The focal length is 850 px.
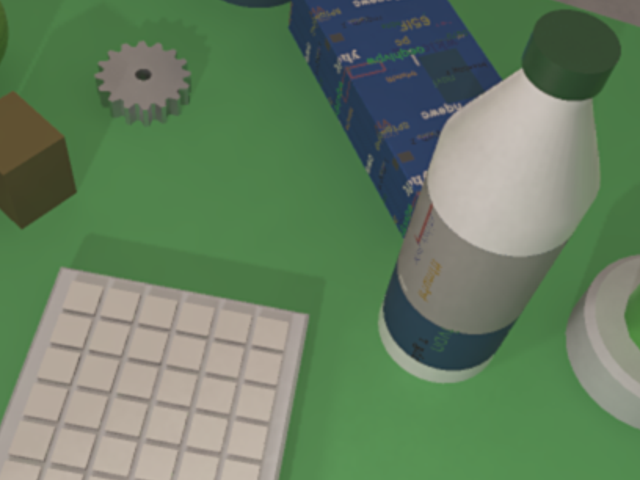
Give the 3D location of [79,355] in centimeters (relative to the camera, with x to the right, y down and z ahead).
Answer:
(-11.5, 5.5, 40.4)

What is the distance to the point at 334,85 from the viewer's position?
1.697ft

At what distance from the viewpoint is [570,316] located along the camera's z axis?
460 millimetres

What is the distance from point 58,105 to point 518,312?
0.298 m

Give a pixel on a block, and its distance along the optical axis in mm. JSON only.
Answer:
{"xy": [16, 159], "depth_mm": 426}

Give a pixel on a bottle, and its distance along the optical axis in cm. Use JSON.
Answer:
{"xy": [499, 203], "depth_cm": 31.6}

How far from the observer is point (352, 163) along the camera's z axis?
20.09 inches

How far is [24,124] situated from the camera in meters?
0.439

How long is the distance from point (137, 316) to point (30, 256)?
0.075 metres

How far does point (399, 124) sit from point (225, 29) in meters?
0.155

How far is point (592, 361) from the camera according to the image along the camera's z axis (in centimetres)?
42.5

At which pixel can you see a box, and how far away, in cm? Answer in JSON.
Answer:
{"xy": [389, 66], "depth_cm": 50.0}

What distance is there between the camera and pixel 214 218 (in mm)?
477

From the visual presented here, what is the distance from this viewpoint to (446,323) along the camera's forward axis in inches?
15.23

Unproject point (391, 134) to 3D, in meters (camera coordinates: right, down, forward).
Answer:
(0.039, -0.058, 0.472)

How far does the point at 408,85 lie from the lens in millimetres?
494

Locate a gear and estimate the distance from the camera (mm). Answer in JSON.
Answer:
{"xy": [143, 83], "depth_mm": 508}
